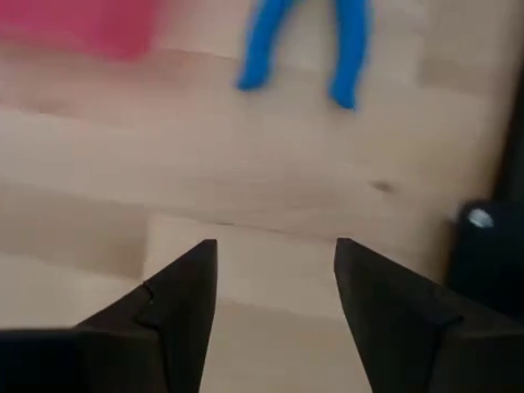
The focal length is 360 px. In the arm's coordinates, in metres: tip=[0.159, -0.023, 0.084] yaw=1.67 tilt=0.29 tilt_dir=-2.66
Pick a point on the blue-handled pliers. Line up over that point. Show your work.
Blue-handled pliers: pixel (269, 22)
Where the gripper would land: (284, 211)
Error right in the image ~ -0.010 m
Error up in the image ~ 0.104 m
Image right, in the arm's axes = (cos(yaw), sin(yaw)) = (cos(1.67), sin(1.67)) = (-0.099, 0.995)
Image up, in the arm's axes = (-sin(yaw), cos(yaw)) = (-0.995, -0.099)
Move = error right * image right + error up * image up = -0.010 * (-0.099, 0.995) + 0.104 * (-0.995, -0.099) = (-0.102, -0.020) m
Goal = tip + move = (0.159, -0.023) + (-0.102, -0.020) = (0.057, -0.043) m
Length of the move = sqrt((-0.102)**2 + (-0.020)**2) = 0.104 m
Lined up to begin with (within 0.02 m)? 0.104 >= 0.02, so no
